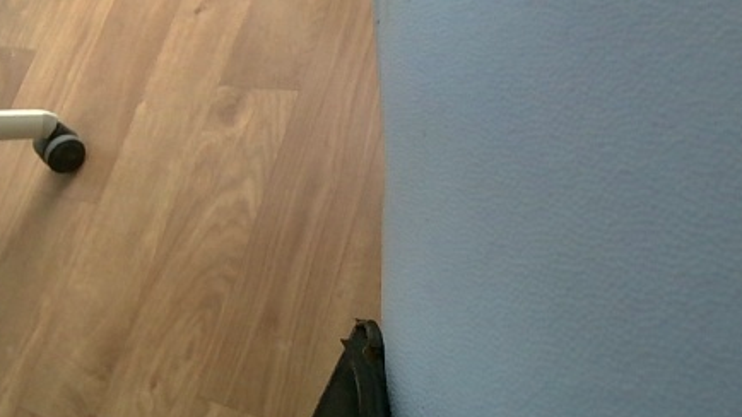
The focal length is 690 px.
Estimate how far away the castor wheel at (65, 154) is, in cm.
75.1
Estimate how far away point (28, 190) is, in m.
0.791
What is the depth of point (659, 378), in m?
0.060
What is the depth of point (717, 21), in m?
0.060
